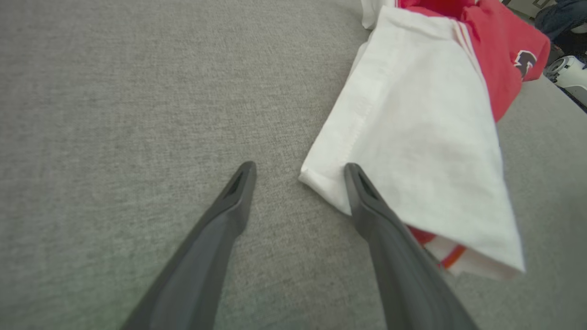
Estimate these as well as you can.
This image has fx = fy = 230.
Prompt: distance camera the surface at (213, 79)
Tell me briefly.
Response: Close to 11.8 centimeters.

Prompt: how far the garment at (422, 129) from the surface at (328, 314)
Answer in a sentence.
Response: I get 8.6 centimeters.

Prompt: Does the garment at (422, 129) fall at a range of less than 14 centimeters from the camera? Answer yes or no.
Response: yes

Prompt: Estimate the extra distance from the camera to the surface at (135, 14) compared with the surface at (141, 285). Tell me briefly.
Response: Roughly 6.2 centimeters farther from the camera.

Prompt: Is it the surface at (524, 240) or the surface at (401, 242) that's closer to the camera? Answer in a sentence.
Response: The surface at (401, 242) is nearer.

